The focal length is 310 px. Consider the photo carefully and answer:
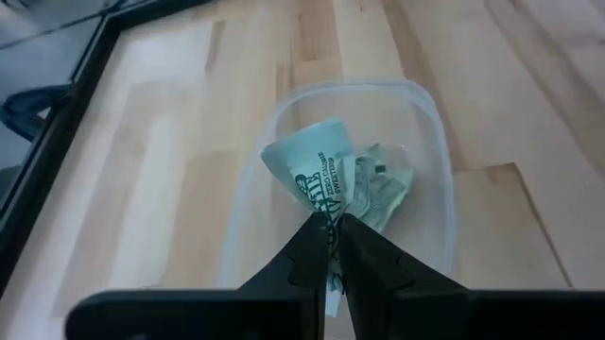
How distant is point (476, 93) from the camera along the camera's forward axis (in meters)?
0.198

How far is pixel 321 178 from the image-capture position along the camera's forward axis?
10.8 centimetres

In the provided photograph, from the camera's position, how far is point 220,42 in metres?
0.307

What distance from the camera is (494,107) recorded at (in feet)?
0.625

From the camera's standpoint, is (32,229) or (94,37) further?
(94,37)

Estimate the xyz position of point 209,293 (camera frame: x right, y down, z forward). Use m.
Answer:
(-0.011, 0.014, 0.035)

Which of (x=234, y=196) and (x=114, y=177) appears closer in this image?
(x=234, y=196)

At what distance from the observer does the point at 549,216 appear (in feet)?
0.499

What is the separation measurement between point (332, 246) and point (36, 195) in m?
0.290

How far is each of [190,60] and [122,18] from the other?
5.44 inches

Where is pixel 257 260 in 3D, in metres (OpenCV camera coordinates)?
(-0.029, 0.053, 0.184)

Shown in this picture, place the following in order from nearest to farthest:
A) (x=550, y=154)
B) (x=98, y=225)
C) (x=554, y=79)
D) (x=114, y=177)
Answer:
(x=550, y=154)
(x=554, y=79)
(x=98, y=225)
(x=114, y=177)

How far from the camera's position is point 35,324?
20.4cm

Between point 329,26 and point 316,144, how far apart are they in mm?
204

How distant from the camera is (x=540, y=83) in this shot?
0.190 metres

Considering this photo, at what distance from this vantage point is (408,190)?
6.97 inches

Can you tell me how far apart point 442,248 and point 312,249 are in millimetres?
111

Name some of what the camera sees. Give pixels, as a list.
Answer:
- clear plastic bin (430, 142)
